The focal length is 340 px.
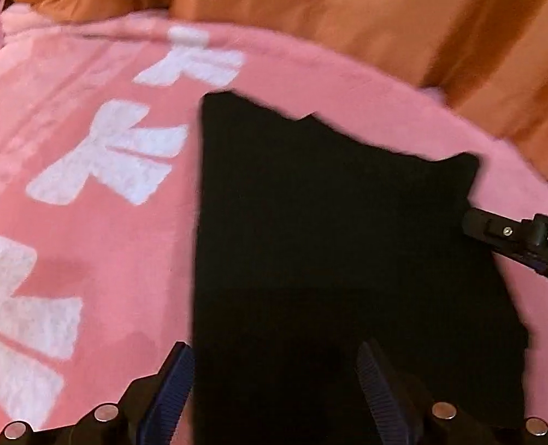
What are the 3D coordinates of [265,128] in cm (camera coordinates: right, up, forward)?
(-0.6, 7.0, 24.1)

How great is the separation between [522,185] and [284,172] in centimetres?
31.4

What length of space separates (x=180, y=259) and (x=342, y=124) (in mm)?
189

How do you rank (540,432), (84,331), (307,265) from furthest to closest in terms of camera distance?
1. (307,265)
2. (84,331)
3. (540,432)

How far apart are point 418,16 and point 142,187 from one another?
12.34 inches

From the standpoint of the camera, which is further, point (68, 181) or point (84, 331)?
point (68, 181)

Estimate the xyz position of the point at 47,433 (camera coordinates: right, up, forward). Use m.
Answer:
(-0.062, -0.054, 0.061)

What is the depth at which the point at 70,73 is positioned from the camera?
256 mm

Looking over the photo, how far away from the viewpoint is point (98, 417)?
6.5 centimetres

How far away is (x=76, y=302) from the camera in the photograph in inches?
5.91

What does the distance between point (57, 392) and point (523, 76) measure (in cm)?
48.8

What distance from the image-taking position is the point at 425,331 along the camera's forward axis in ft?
0.566

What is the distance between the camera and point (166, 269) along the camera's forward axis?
0.570 feet

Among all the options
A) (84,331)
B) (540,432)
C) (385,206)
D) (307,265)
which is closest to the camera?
(540,432)

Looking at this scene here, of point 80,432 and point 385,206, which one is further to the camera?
point 385,206

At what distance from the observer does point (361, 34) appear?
0.313 metres

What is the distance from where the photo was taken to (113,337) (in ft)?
0.476

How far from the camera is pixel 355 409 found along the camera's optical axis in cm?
13.9

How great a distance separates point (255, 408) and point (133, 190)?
14.8 centimetres

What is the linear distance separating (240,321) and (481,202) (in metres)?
0.256

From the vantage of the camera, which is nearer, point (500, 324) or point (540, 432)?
point (540, 432)

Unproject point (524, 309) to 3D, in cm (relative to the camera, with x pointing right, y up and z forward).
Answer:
(21.0, -6.6, 21.5)

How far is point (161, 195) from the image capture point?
7.95 inches
